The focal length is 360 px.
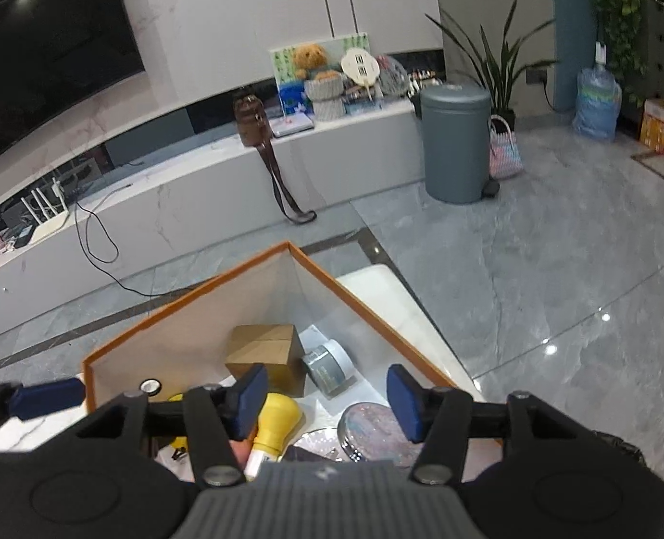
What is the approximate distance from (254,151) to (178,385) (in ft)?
3.257

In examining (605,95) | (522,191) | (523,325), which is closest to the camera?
(523,325)

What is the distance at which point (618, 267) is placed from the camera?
87.0 cm

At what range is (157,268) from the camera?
4.194ft

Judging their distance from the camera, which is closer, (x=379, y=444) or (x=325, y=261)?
(x=379, y=444)

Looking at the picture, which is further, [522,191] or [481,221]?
[522,191]

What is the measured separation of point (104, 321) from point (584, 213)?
1.800 metres

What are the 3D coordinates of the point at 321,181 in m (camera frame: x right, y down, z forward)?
(-0.038, -0.321, 1.293)

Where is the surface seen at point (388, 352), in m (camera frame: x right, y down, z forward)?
(0.038, 0.056, 0.239)

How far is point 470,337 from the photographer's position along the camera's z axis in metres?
0.814

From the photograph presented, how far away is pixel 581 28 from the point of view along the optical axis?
1.323 m

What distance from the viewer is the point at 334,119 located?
124.4 centimetres

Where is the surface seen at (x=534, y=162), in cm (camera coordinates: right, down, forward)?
(92.8, -50.0, 141.6)

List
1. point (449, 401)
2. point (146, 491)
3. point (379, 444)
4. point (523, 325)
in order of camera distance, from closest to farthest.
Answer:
point (146, 491) → point (449, 401) → point (379, 444) → point (523, 325)

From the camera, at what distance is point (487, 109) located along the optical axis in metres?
1.024

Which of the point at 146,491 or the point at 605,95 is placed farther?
the point at 605,95

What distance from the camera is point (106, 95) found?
1.065m

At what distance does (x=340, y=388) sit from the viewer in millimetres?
320

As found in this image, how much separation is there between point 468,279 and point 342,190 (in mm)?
606

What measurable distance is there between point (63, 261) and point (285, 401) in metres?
1.335

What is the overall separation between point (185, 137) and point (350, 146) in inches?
27.60

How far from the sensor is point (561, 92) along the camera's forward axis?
1586 millimetres

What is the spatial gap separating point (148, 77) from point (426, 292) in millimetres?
1238
